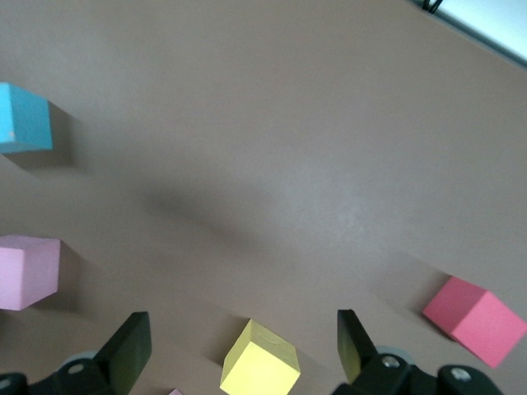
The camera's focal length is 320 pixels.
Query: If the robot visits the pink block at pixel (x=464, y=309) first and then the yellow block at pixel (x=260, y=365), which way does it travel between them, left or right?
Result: left
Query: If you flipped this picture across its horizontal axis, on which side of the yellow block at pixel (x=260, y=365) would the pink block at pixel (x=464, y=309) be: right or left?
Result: right
